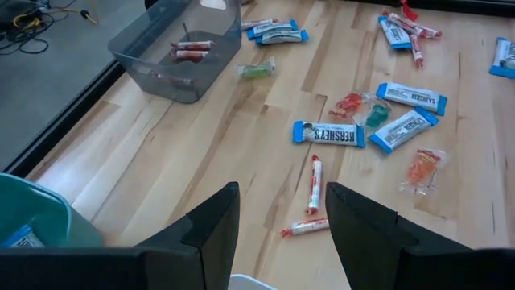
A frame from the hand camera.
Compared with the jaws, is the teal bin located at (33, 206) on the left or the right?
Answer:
left
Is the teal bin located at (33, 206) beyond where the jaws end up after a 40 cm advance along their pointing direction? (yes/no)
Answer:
No
